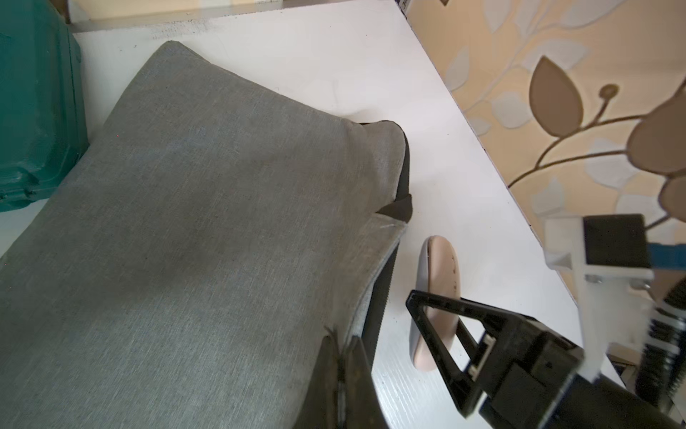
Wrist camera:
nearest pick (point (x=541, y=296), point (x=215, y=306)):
point (x=215, y=306)
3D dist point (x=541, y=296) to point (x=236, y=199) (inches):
17
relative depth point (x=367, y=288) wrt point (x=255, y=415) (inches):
-4
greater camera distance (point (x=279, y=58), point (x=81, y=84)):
point (x=279, y=58)
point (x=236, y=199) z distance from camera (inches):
9
